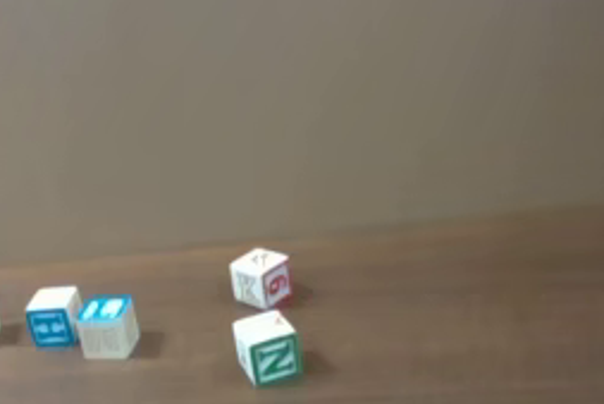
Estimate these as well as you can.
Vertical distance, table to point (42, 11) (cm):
20.4
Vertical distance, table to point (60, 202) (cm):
5.0
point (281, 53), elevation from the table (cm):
14.8
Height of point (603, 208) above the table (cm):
0.0
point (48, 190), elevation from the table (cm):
6.2
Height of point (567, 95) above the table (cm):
9.1
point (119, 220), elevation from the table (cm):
2.8
